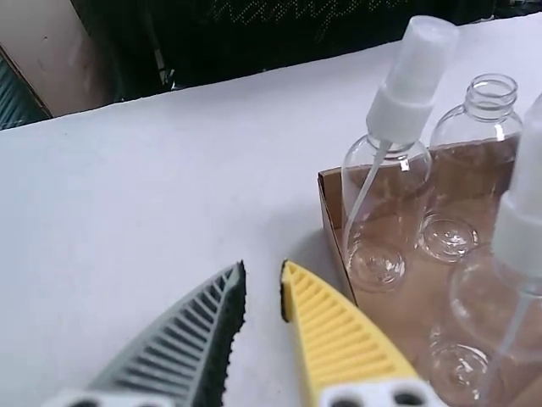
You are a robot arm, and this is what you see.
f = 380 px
Q: Pushing it away from the image centre, which direction does the translucent cap located at (401, 106) go: left or right?
1: right
2: left
A: 1
Q: If the bottle located at (384, 197) is the target, which direction of camera turn would correct the aim, right or left?
1: left
2: right
A: 2
Q: Which side of the bottle located at (384, 197) would you tap to send it away from the middle of the picture, left or right?
1: right
2: left
A: 2
Q: If the right half of the photo were blacked out, could you still see the translucent cap located at (401, 106)?
1: yes
2: no
A: 2
